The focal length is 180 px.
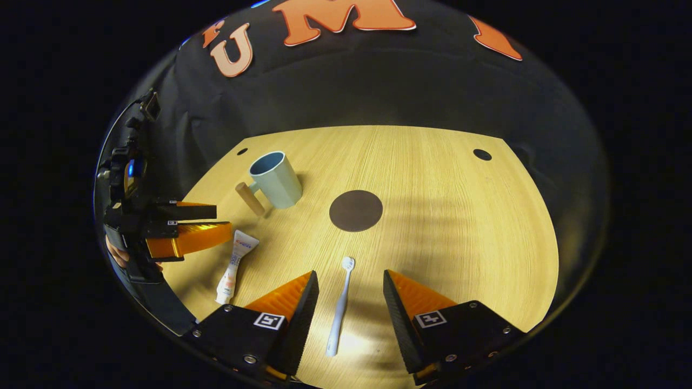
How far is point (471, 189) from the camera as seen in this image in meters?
0.267

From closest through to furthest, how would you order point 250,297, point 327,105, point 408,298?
point 408,298 → point 250,297 → point 327,105

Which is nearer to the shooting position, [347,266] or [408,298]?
[408,298]

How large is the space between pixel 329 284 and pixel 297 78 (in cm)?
62.8

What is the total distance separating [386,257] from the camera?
0.212 m

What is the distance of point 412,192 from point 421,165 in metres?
0.097

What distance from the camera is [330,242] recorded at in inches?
9.59

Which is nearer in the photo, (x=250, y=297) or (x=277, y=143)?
(x=250, y=297)

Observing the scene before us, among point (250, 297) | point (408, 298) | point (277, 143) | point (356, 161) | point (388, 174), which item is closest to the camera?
point (408, 298)

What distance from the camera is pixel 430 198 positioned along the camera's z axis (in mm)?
273

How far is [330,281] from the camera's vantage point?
19.9cm

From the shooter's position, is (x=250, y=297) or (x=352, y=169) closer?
(x=250, y=297)

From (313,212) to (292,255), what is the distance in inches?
3.60

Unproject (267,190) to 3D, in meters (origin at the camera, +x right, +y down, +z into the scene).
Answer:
(-0.136, -0.017, 0.274)

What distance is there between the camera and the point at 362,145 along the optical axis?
1.468ft

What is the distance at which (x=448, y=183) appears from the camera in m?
0.290

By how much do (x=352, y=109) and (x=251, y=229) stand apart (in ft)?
1.620

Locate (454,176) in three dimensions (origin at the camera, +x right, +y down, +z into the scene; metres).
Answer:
(0.215, -0.052, 0.300)

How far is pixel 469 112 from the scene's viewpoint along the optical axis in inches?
13.93

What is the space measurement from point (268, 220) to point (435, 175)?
337 mm

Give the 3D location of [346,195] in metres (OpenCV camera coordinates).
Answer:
(-0.002, -0.008, 0.307)

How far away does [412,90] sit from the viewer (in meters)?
0.370

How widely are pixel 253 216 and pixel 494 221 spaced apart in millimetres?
444
